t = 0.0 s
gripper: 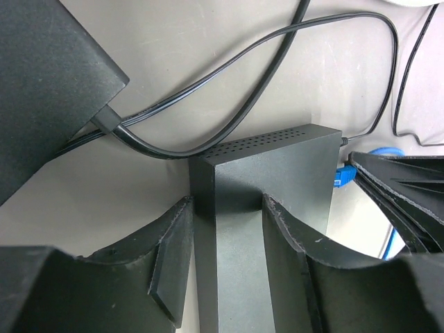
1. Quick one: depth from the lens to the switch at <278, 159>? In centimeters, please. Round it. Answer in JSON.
{"value_cm": 14}
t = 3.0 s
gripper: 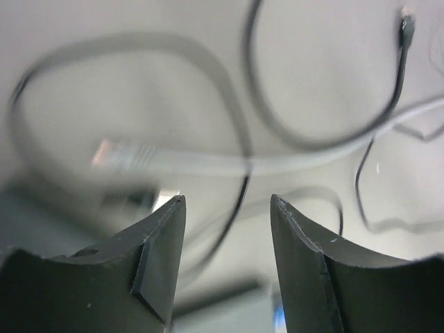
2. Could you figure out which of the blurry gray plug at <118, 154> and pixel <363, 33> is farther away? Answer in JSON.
{"value": "pixel <363, 33>"}
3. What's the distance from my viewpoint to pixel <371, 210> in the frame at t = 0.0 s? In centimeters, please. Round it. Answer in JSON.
{"value_cm": 31}
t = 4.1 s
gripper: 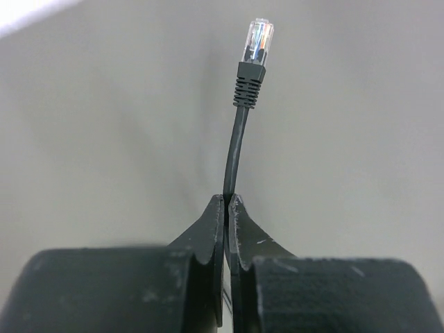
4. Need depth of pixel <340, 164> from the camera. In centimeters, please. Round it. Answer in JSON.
{"value_cm": 19}
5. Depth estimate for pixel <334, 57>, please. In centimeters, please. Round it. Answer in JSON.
{"value_cm": 19}
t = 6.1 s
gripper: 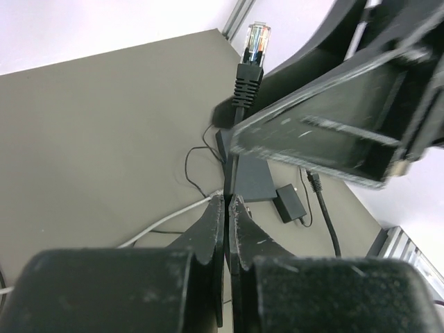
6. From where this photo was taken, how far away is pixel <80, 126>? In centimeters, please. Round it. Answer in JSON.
{"value_cm": 47}
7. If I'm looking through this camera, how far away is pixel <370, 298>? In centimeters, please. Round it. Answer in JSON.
{"value_cm": 3}
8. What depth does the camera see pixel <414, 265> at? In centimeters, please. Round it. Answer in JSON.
{"value_cm": 69}
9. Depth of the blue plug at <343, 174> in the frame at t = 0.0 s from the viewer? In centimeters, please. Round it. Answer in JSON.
{"value_cm": 21}
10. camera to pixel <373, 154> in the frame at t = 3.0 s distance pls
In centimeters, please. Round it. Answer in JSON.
{"value_cm": 32}
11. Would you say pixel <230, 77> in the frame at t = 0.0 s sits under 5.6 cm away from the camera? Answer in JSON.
{"value": false}
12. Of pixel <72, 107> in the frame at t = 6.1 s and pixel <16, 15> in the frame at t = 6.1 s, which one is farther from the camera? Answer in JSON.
{"value": "pixel <72, 107> in the frame at t = 6.1 s"}
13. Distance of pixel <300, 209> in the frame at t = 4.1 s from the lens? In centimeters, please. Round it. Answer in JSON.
{"value_cm": 19}
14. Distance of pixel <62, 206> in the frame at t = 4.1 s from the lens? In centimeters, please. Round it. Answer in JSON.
{"value_cm": 19}
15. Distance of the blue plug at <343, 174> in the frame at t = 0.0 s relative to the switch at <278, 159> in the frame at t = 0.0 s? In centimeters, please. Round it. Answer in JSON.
{"value_cm": 9}
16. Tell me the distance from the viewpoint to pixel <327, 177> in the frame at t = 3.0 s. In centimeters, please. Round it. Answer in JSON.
{"value_cm": 29}
